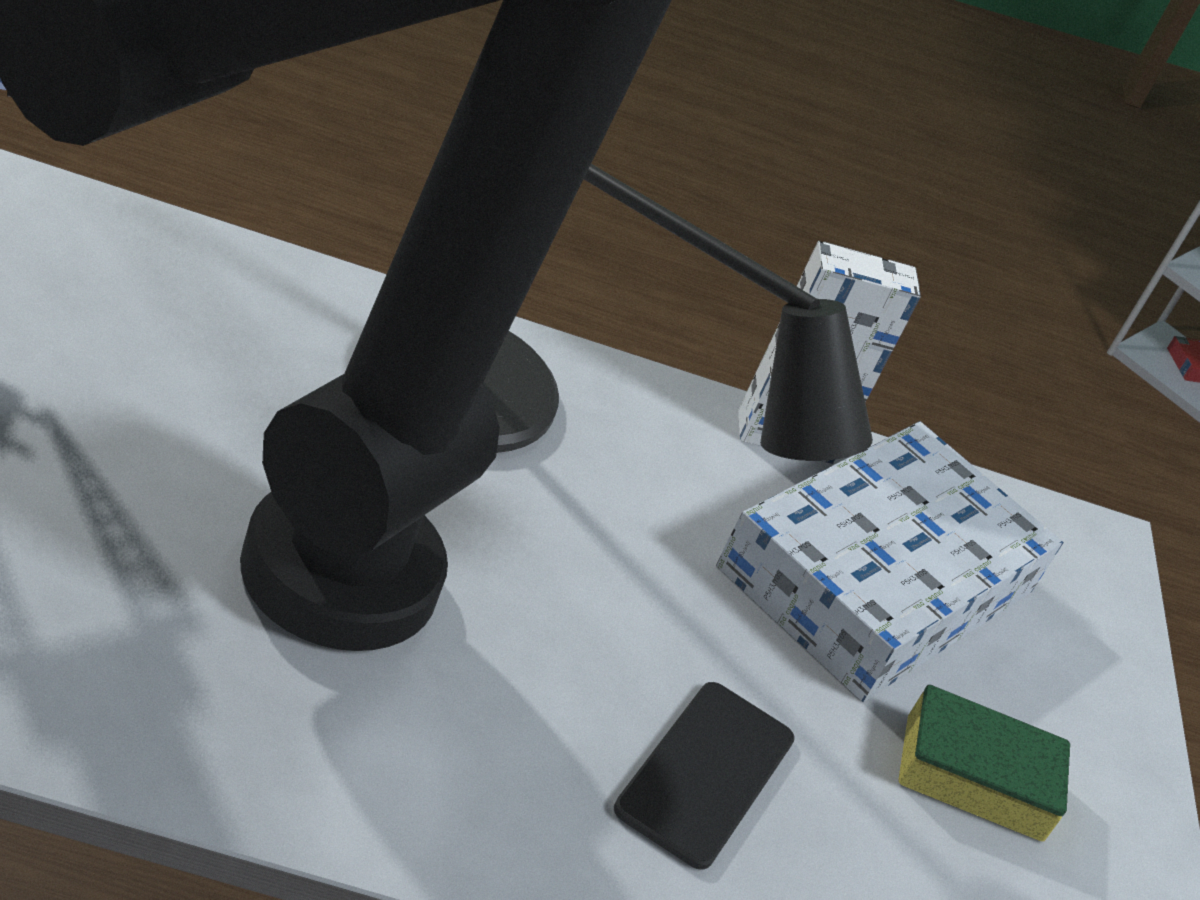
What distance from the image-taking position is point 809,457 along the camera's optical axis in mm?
1259

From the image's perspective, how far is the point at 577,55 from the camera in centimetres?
101.7

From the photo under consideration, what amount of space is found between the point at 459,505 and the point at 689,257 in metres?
1.831

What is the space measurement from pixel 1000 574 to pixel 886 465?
124mm

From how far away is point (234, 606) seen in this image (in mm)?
1296

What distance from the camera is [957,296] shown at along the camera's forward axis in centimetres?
338.1

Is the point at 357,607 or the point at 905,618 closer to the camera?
the point at 357,607

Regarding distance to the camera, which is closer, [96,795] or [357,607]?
[96,795]

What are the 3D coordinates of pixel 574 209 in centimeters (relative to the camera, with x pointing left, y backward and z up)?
(4.1, -321.3, 38.8)

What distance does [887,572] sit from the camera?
1.435m

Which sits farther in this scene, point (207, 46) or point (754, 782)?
point (754, 782)

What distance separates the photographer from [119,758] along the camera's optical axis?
1.179 meters

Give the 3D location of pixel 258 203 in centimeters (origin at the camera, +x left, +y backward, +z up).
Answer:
(50.8, -296.2, 36.6)

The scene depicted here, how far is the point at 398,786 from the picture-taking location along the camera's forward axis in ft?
4.031

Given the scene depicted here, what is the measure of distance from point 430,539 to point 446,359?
0.218 metres

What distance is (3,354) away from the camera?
1403 millimetres

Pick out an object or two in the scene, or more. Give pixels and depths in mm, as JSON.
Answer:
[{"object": "box", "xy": [887, 557], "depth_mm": 1448}]

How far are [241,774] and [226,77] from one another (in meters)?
0.412
